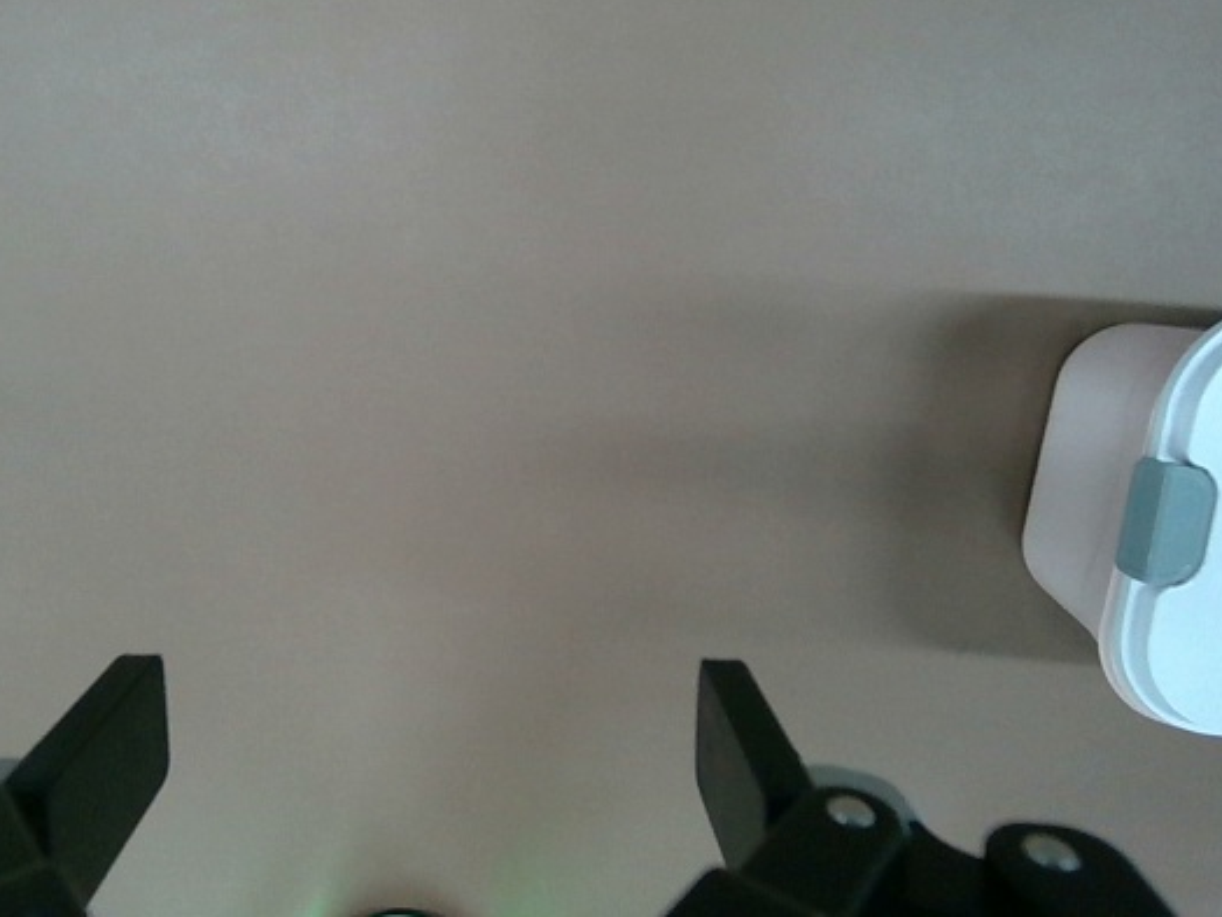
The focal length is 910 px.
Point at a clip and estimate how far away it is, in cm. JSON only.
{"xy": [1160, 523], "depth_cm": 46.6}
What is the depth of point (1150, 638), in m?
0.480
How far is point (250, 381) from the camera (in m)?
0.629
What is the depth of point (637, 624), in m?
0.658
